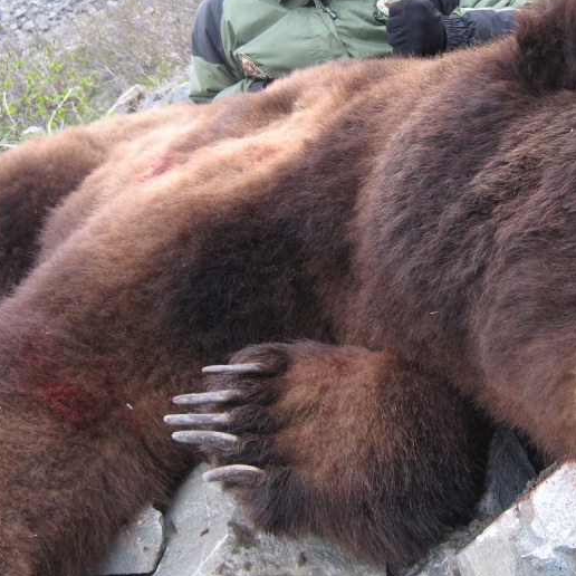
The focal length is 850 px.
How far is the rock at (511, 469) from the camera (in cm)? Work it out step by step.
Edge pixels: (508, 429), (489, 521)
Actual span ≈ 21.3 cm
Span in pixels = √((508 - 489)² + (521 - 429)²) = 94 px
Depth = focal length × actual span / span in pixels = 850 × 21.3 / 94 = 192.6 cm
